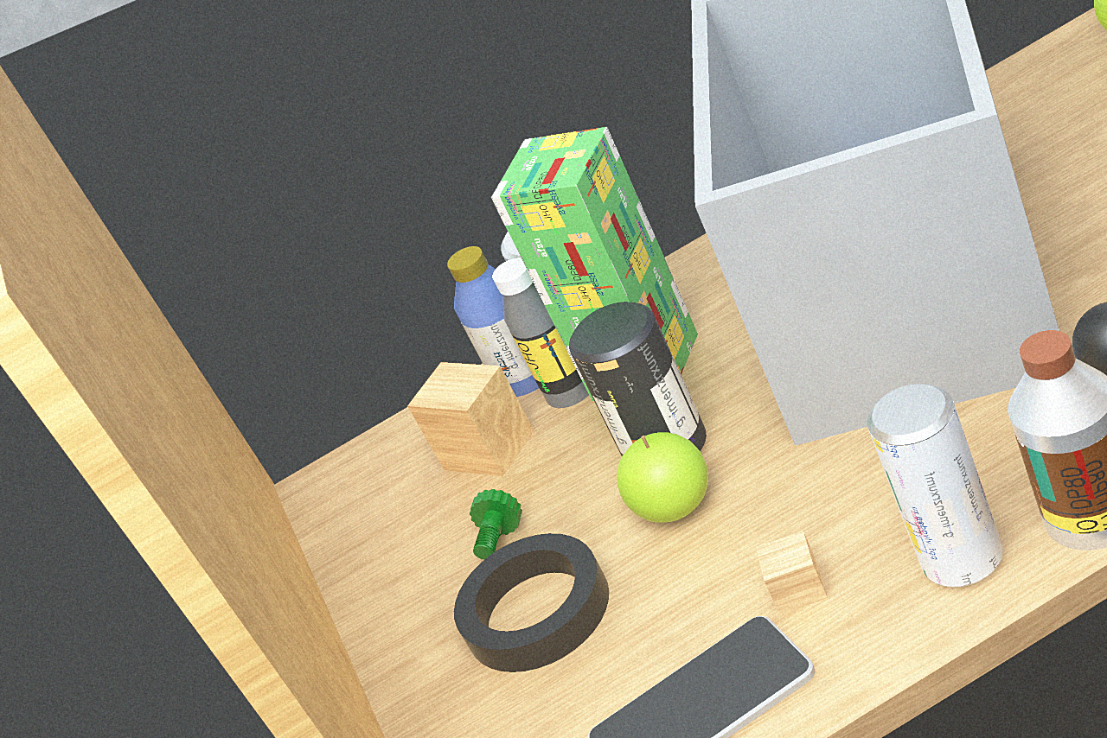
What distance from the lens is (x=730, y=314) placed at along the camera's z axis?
1.45 metres

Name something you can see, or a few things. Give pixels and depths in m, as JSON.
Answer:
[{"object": "block", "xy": [471, 418], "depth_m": 1.371}, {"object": "bottle", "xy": [1063, 439], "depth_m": 1.060}]

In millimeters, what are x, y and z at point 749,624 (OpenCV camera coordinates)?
(128, 167, 1168)

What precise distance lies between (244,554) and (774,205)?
41.1 cm

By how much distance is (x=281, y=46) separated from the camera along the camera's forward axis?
3918mm

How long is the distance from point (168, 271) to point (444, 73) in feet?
2.19

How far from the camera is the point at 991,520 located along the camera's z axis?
111.8cm

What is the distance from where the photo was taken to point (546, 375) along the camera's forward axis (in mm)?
1424

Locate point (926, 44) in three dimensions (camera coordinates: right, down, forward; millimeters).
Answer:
(295, -257, 1412)

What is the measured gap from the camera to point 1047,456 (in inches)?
42.30

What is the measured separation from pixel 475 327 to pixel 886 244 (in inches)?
15.12

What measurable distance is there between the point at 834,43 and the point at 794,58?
0.03m

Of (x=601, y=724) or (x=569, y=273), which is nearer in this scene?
(x=601, y=724)

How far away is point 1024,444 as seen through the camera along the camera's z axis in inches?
42.70

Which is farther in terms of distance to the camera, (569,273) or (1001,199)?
(569,273)

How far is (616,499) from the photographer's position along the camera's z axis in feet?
4.37

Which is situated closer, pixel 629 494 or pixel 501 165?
pixel 629 494

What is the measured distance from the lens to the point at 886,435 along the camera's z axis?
3.495 ft
